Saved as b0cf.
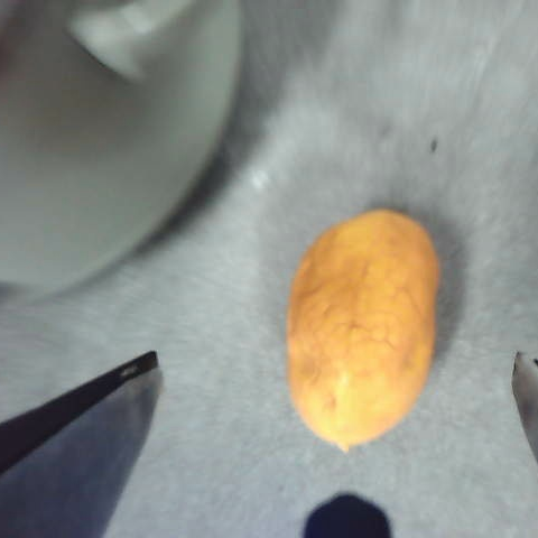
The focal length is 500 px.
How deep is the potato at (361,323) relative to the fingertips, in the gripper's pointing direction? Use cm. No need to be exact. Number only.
4
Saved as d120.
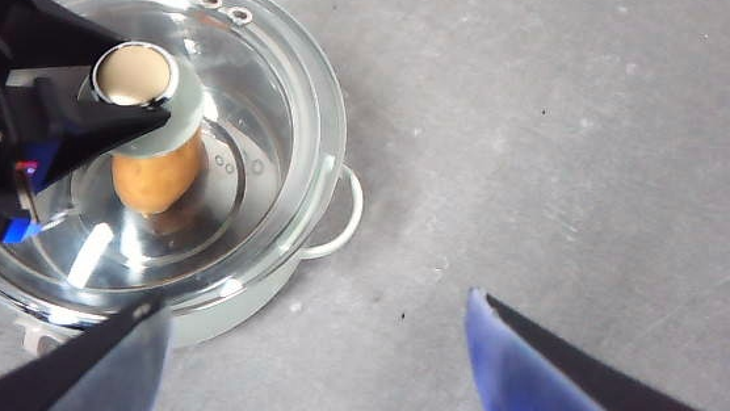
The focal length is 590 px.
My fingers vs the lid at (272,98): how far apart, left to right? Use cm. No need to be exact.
left: 3
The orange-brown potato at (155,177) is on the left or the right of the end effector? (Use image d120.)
left
